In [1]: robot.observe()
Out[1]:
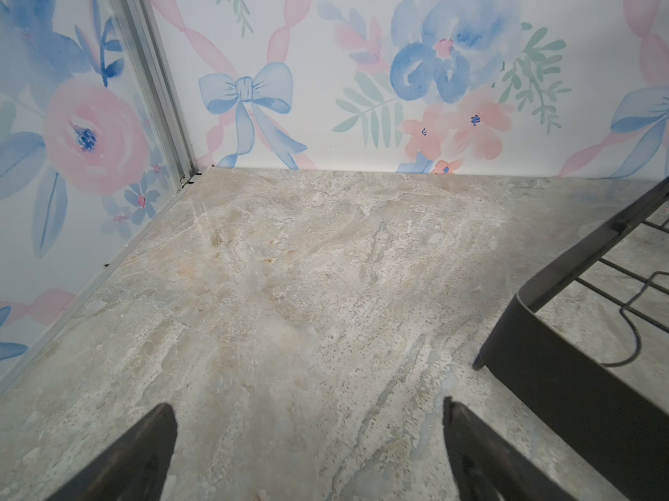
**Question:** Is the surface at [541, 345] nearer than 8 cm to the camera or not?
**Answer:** no

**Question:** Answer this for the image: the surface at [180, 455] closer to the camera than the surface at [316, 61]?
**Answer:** yes

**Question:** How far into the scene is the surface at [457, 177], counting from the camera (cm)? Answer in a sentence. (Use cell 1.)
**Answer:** The estimated depth of the surface at [457, 177] from the camera is 40.4 cm.

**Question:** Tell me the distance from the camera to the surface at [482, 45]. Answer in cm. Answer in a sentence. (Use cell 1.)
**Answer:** The estimated depth of the surface at [482, 45] from the camera is 36.6 cm.

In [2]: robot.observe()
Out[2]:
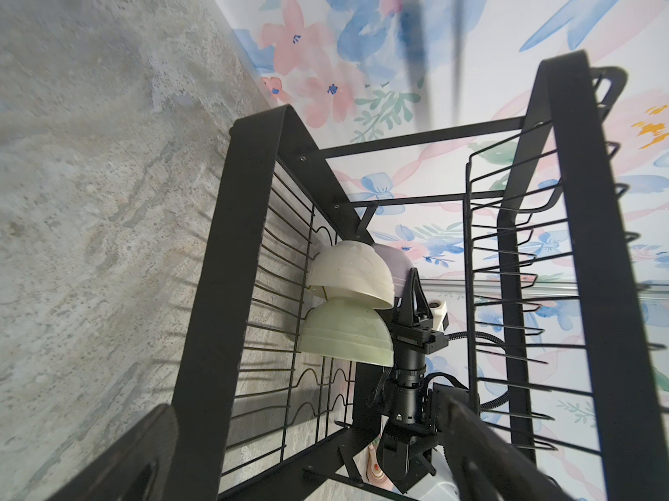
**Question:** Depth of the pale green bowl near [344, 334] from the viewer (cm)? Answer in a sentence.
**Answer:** Looking through the camera, the pale green bowl near [344, 334] is about 28.7 cm away.

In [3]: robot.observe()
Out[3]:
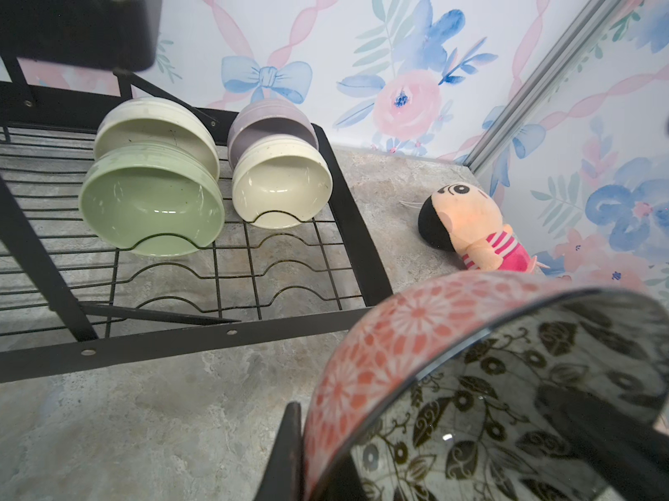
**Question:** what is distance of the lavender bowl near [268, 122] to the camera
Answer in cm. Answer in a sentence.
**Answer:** The depth at the lavender bowl near [268, 122] is 31.3 cm.

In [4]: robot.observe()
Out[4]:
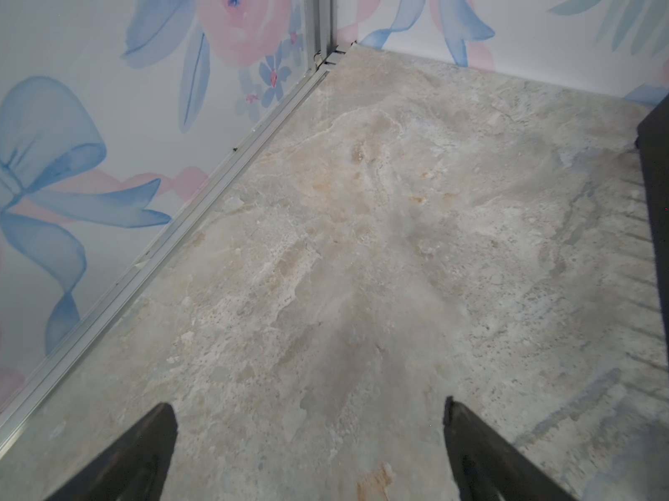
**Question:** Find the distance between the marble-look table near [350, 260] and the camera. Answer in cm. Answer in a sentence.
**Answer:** From the lens, the marble-look table near [350, 260] is about 21.2 cm away.

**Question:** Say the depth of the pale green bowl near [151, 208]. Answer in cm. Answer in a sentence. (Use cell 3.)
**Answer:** The pale green bowl near [151, 208] appears at a camera distance of 27.2 cm.

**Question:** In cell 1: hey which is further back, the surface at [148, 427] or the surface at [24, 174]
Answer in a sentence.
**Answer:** Given the surface at [148, 427] and the surface at [24, 174], the farther one from the lens is the surface at [24, 174].

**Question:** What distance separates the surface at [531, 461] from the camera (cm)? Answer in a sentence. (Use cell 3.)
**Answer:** Along the camera's viewing axis, the surface at [531, 461] is 11.4 cm out.

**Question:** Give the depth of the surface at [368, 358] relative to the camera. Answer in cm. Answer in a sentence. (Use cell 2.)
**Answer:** Looking through the camera, the surface at [368, 358] is about 28.3 cm away.

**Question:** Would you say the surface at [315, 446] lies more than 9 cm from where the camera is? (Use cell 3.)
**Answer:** no

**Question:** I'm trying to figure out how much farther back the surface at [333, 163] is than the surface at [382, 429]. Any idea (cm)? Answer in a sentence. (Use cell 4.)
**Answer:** Seen from the camera, the surface at [333, 163] lies further off than the surface at [382, 429] by about 10.6 cm.

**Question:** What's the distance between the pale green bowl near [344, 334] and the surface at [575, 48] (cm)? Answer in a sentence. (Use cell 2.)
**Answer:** The real-world distance between the pale green bowl near [344, 334] and the surface at [575, 48] is approximately 33.9 cm.

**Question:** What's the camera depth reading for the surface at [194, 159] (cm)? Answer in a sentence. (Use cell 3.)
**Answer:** From the lens, the surface at [194, 159] is about 23.8 cm away.

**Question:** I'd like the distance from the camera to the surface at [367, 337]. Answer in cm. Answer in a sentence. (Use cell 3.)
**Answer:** Seen from the camera, the surface at [367, 337] lies at a depth of 7.7 cm.

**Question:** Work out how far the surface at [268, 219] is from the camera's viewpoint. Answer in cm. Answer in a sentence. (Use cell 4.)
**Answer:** Measured from the camera, the surface at [268, 219] is 23.3 cm away.

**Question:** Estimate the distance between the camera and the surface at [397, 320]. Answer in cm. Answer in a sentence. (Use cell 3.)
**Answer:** The camera is separated from the surface at [397, 320] by 7.5 cm.

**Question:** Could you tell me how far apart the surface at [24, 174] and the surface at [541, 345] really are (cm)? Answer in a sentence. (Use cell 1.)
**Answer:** distance from the surface at [24, 174] to the surface at [541, 345] is roughly 41.5 cm

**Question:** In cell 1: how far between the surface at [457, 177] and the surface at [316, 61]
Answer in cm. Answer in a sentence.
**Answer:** The surface at [457, 177] and the surface at [316, 61] sit about 24.3 cm from each other.

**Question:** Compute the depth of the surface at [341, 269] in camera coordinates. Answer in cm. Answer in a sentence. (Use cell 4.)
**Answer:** The range from the camera to the surface at [341, 269] is 20.8 cm.

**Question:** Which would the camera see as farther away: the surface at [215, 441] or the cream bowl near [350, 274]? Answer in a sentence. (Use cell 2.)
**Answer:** Of the surface at [215, 441] and the cream bowl near [350, 274], the one with the larger depth is the cream bowl near [350, 274].

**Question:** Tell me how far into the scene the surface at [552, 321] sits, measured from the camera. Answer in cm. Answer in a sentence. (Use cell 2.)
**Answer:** The photo places the surface at [552, 321] at a depth of 83.6 cm.

